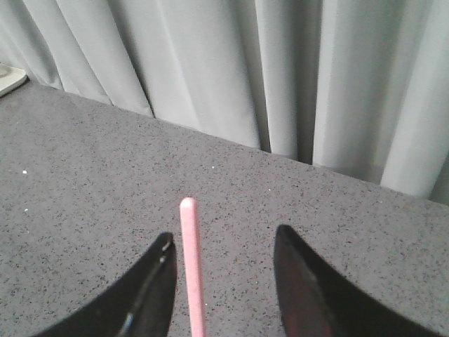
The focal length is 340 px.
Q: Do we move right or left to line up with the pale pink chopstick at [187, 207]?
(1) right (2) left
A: (2)
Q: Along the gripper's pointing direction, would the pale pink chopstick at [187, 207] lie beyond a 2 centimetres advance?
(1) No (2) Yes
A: (2)
